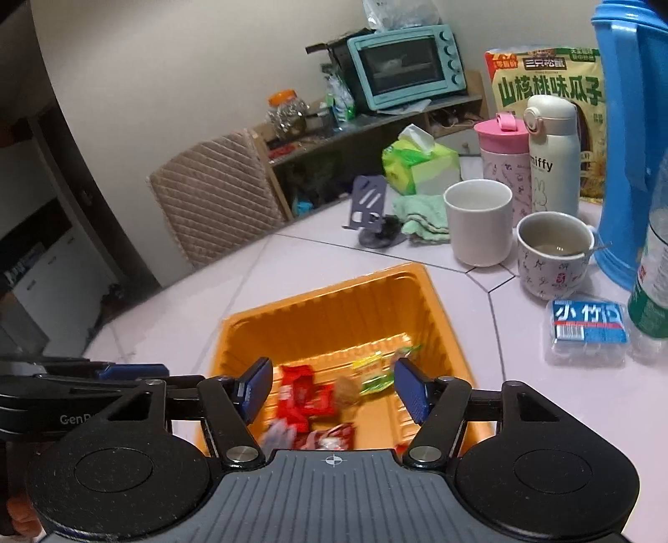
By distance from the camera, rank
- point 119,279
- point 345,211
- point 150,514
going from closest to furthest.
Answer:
point 150,514 < point 345,211 < point 119,279

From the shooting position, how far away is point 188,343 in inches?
16.95

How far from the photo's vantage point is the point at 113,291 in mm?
2544

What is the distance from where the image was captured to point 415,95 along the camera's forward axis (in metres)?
0.992

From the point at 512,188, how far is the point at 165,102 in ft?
4.345

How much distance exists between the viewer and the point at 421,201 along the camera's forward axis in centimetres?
44.1

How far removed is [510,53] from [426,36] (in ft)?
2.714

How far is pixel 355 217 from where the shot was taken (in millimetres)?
455

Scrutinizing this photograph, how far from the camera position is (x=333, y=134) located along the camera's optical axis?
96.6cm

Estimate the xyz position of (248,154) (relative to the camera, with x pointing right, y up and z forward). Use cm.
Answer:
(-31.2, 48.6, 103.4)

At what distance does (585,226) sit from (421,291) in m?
0.199

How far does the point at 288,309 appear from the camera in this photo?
0.311 m

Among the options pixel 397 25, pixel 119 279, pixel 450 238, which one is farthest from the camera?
pixel 119 279

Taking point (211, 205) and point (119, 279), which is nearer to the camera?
point (211, 205)

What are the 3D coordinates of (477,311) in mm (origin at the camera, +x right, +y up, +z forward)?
(153, -25, 310)

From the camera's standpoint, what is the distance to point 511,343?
10.41 inches

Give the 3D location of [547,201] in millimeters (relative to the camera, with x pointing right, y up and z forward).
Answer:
(257, 105, 302)

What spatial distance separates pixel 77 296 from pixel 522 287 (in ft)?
9.888

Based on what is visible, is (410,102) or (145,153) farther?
(145,153)

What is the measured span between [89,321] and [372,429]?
2880mm

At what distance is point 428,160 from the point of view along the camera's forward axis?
470 mm

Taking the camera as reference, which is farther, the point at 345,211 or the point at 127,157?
the point at 127,157

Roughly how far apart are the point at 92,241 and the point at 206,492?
3.448 meters
